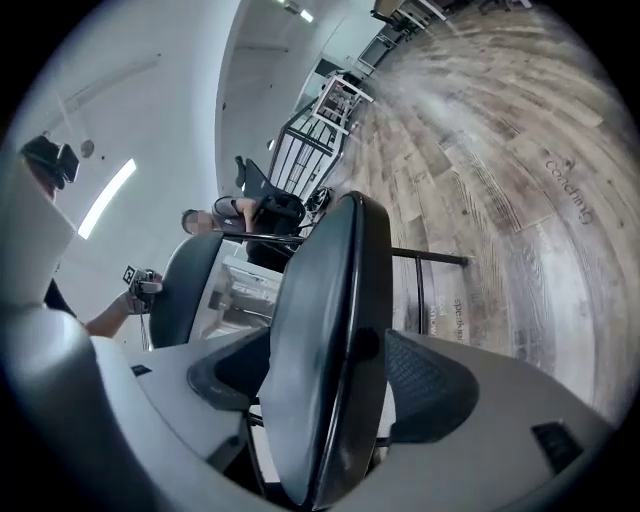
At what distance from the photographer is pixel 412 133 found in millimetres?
702

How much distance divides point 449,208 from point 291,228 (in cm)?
98.2

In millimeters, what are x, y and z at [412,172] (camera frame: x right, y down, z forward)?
(445, -405, 638)

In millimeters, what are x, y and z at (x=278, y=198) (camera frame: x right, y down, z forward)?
(-354, -431, 1118)

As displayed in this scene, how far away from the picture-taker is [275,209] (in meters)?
1.03

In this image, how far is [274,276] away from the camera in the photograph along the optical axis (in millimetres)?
883

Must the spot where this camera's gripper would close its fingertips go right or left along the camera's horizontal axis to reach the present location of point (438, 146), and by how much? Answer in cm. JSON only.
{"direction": "right", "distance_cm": 53.9}

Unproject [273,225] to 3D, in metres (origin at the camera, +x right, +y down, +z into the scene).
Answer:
(-0.365, -0.203, 1.058)

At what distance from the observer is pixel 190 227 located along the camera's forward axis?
36.95 inches

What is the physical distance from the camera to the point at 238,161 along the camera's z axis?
3.753 ft

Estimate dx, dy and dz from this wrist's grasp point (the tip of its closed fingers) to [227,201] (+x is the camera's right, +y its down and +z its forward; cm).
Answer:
(-67.8, -42.3, 83.2)

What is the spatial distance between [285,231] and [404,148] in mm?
977

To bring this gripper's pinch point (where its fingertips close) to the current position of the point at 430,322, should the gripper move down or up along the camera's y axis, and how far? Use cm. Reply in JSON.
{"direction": "down", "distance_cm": 15.3}

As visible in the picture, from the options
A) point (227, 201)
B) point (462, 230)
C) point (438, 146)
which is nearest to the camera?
point (462, 230)

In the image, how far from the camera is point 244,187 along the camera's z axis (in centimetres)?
125.7

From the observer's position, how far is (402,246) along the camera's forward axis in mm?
580

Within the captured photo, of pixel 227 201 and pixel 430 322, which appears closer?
pixel 430 322

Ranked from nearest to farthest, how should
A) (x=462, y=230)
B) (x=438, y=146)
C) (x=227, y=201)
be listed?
(x=462, y=230) → (x=438, y=146) → (x=227, y=201)

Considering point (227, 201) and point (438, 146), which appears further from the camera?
point (227, 201)

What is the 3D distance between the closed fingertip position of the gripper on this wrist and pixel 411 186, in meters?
0.76

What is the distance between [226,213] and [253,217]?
0.22 metres

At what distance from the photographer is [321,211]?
1.78m

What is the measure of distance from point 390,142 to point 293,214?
91.5 cm

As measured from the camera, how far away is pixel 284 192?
115.7cm

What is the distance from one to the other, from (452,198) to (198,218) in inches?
59.91

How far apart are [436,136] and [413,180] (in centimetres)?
27.8

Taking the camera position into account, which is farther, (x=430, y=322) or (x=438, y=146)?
(x=438, y=146)
